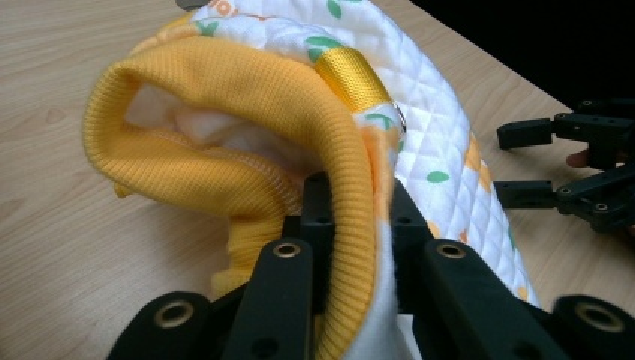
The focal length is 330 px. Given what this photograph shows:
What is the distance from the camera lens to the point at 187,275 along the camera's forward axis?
182 mm

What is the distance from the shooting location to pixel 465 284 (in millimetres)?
61

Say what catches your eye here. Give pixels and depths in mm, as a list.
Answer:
- thick ribbed yellow-orange knit cuff (247,141): 111 mm

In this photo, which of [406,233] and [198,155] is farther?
[198,155]

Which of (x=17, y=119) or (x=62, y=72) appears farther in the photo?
(x=62, y=72)

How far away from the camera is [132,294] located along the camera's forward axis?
0.170 meters

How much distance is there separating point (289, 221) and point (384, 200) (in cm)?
2.7

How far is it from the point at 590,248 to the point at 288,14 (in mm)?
281

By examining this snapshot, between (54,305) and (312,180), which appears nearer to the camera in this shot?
(312,180)

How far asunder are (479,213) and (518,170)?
0.179m

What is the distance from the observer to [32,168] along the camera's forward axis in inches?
7.81

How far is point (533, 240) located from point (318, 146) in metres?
0.230

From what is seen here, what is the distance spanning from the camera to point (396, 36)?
0.422 feet

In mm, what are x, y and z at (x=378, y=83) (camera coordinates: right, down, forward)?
(20, -31, 103)

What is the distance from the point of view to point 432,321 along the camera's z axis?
0.071 metres

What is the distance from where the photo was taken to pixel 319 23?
5.14 inches

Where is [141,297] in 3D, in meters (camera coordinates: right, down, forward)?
(-0.092, 0.063, 0.170)

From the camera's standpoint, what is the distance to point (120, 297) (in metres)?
0.168
